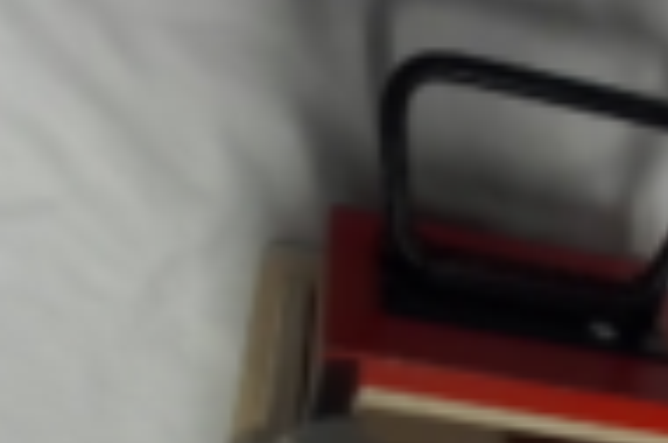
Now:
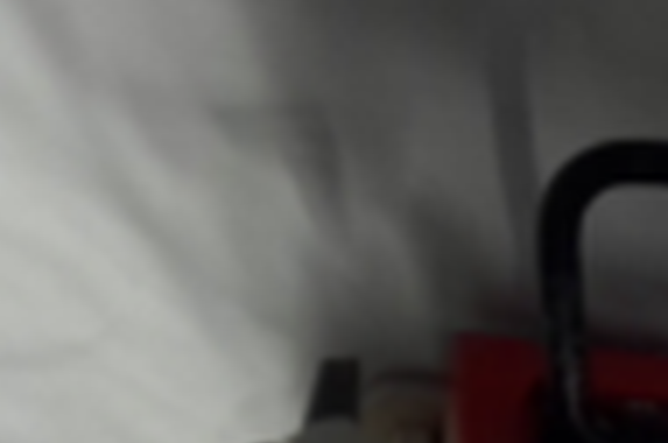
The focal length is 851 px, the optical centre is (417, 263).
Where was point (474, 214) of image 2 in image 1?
[346, 116]
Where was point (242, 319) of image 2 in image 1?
[172, 188]
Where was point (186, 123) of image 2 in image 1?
[140, 32]
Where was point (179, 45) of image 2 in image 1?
out of view
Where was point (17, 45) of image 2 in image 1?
out of view
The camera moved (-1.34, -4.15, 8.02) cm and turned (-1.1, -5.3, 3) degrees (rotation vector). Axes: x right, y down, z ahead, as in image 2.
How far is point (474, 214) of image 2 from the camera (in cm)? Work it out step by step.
Same point in image 1: (346, 116)
Lens distortion: small
Corrected for the turn = (346, 116) rotated by (1.1, 5.3, -3) degrees = (417, 102)
Shift in y = 102 − 214 = -112 px
Pixels from centre = 102 − 263 = -161 px
Depth = (focal length × move down − pixels from centre × move ahead) ÷ shift = (851 × (-4.15) − (-161) × 8.02) ÷ (-112) = (-3531.65 − (-1291.22)) ÷ (-112) = -2240.43 ÷ (-112) = 20.0 cm
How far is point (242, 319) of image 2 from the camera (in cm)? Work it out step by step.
Same point in image 1: (172, 188)
Lens distortion: small
Corrected for the turn = (172, 188) rotated by (1.1, 5.3, -3) degrees = (251, 184)
Shift in y = 184 − 319 = -135 px
Pixels from centre = 184 − 263 = -79 px
Depth = (focal length × move down − pixels from centre × move ahead) ÷ shift = (851 × (-4.15) − (-79) × 8.02) ÷ (-135) = (-3531.65 − (-633.58)) ÷ (-135) = -2898.07 ÷ (-135) = 21.5 cm
